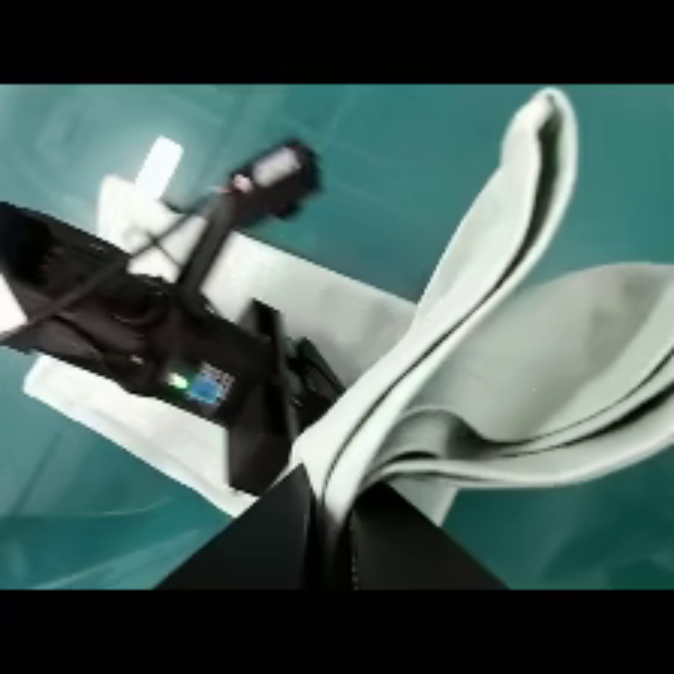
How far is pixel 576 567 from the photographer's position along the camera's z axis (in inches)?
15.34

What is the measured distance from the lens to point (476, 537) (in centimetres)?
41.6

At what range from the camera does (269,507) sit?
131 mm

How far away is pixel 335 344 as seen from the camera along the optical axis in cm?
46.8

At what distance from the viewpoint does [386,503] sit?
5.23 inches

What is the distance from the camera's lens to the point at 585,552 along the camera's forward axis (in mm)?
389

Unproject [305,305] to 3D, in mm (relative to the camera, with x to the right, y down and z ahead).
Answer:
(9, -48, 483)

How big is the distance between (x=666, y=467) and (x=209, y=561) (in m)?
0.34

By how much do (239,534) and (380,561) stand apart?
2.5cm

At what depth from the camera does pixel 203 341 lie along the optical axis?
37.1cm

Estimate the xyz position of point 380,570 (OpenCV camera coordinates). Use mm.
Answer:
(14, 31, 109)

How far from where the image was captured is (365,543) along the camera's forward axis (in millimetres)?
121

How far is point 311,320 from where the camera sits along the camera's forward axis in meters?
0.48

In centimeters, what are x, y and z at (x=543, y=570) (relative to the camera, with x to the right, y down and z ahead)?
(14.4, 11.3, 39.7)

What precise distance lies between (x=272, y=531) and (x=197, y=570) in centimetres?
1.8
